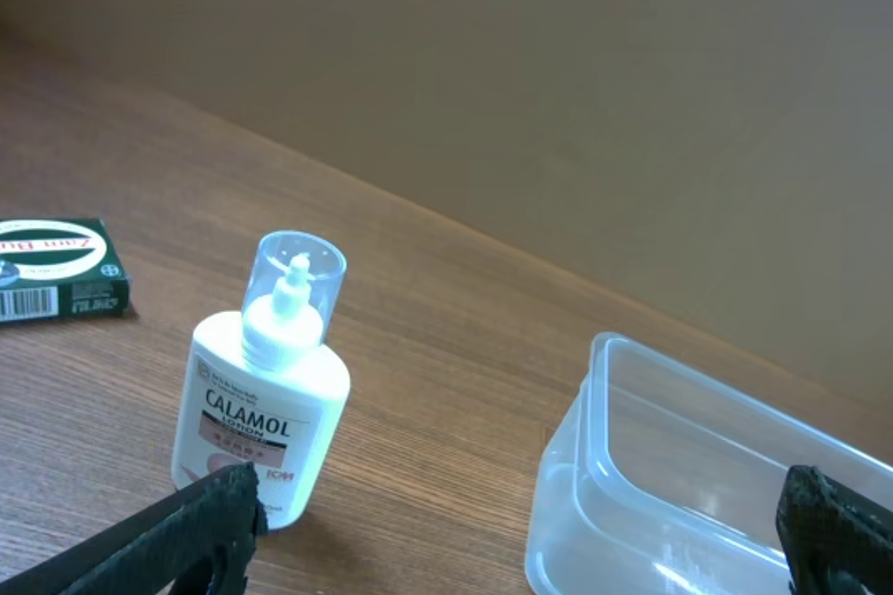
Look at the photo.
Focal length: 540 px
<question>Is the Euclidean distance from the gripper fingertips to the small green box at 57,274 greater than 10 cm?
[A] No [B] Yes</question>
<answer>B</answer>
<question>Gripper fingertips to the container at 672,452, straight line: more than 20 cm?
[A] No [B] Yes</question>
<answer>B</answer>
<question>Does the small white Calamol bottle lie to the left of the gripper?
[A] Yes [B] No</question>
<answer>A</answer>
<question>Seen from the camera, does the small white Calamol bottle have to move closer or farther to get over to the container at 672,452?
[A] closer [B] farther</question>
<answer>B</answer>
